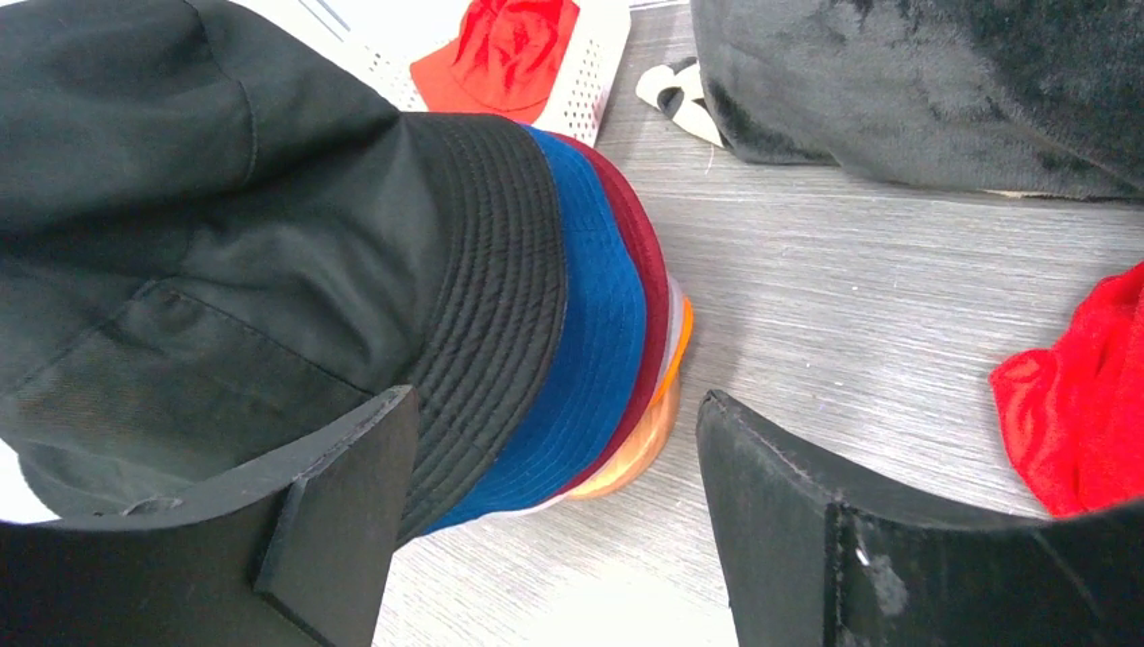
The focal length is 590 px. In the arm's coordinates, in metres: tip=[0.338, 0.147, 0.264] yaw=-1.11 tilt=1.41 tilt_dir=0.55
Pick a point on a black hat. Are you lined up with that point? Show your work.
Black hat: pixel (283, 248)
Going straight down, the gripper lands at: (771, 542)
Gap right in the picture ≈ -0.093 m
Gap up in the picture ≈ 0.066 m
Picture right, in the arm's axes = (cos(yaw), sin(yaw)) = (cos(-1.11), sin(-1.11)) = (0.445, -0.896)
Picture up, in the arm's axes = (-sin(yaw), cos(yaw)) = (0.896, 0.445)
Move = gap right · picture right + gap up · picture up = -0.093 · (0.445, -0.896) + 0.066 · (0.896, 0.445) = (0.018, 0.113) m
Goal = tip + move = (0.338, 0.147) + (0.018, 0.113) = (0.356, 0.260) m
Distance to move = √(0.018² + 0.113²) = 0.114 m
Lined up (within 0.02 m)? 0.114 ≥ 0.02, so no
